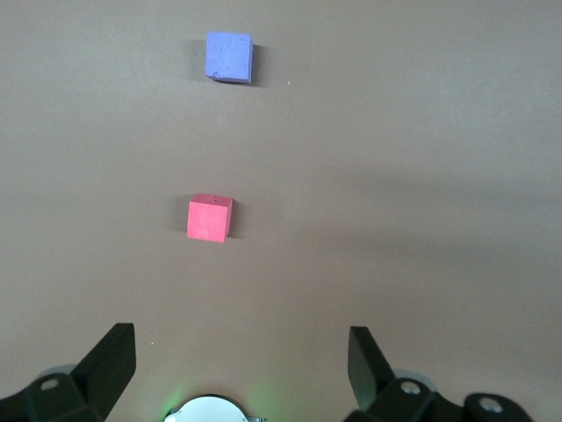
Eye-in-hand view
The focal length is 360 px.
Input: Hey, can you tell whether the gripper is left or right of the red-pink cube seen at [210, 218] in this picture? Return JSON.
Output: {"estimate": "right"}
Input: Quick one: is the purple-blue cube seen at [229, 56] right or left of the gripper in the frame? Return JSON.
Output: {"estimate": "left"}
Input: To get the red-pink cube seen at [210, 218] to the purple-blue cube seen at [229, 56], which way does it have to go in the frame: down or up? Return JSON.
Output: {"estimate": "up"}
